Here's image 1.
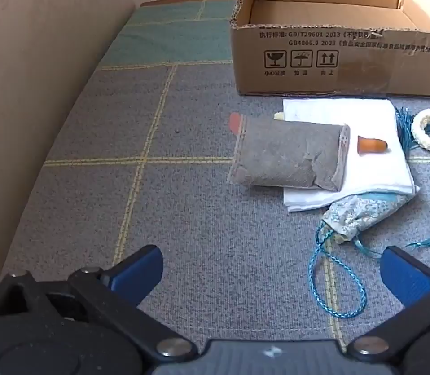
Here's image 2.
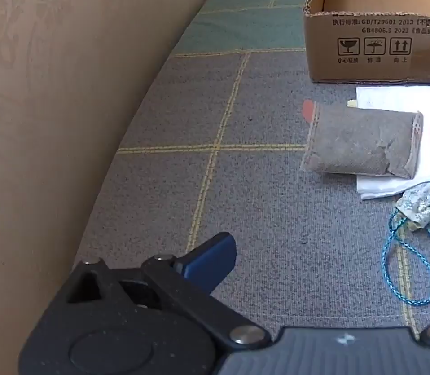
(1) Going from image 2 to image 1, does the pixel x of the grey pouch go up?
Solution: No
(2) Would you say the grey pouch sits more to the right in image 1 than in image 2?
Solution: No
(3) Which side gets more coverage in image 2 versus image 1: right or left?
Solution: Left
